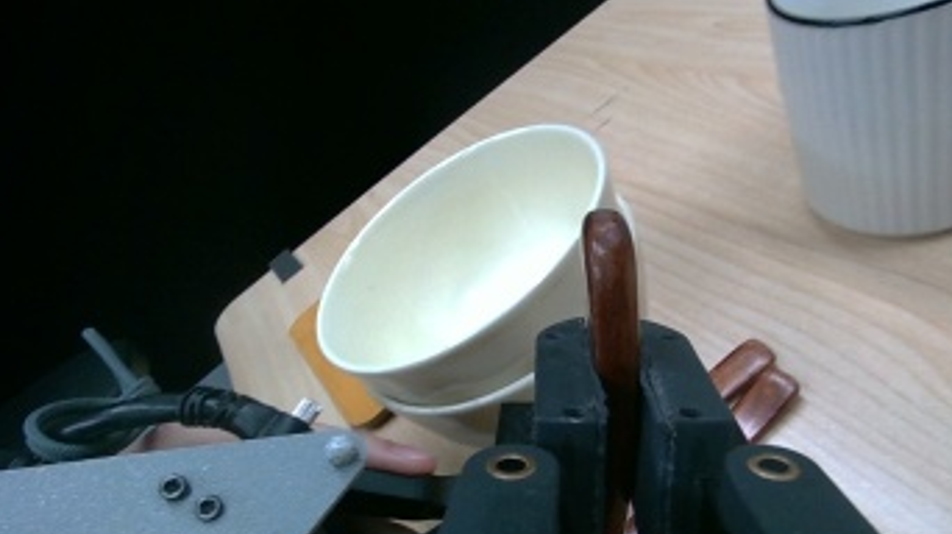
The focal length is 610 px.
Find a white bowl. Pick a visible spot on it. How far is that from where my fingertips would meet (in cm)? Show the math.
Where the fingertips would meet: pixel (602, 365), depth ≈ 11.2 cm
White bowl: pixel (455, 279), depth ≈ 27.0 cm
Forward = object depth - fingertip depth = 27.0 - 11.2 = 15.8 cm
Right of the fingertips ≈ -5.3 cm
Down from the fingertips ≈ -2.9 cm
Distance = sqrt(forward^2 + right^2 + down^2) = sqrt(15.8^2 + (-5.3)^2 + (-2.9)^2) = 16.9 cm
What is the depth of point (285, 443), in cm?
11.9
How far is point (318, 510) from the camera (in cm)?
11.5
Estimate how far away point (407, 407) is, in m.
0.200
